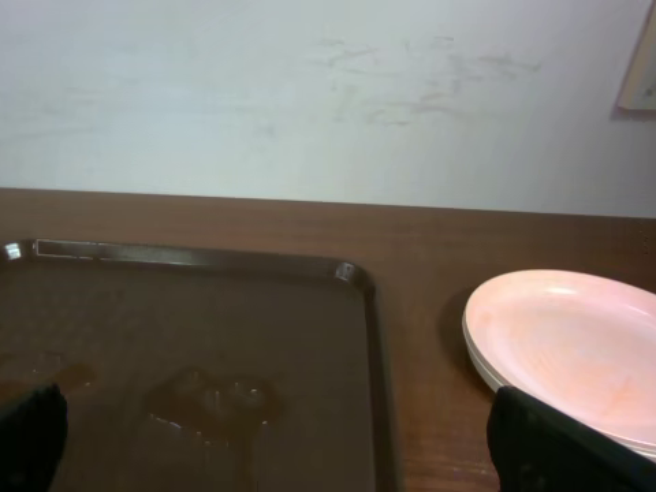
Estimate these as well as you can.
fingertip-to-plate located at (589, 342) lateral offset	right: 10 in
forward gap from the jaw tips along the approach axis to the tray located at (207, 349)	9 in
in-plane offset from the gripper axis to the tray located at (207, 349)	left: 2 in; down: 6 in
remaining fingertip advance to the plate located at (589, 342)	9 in
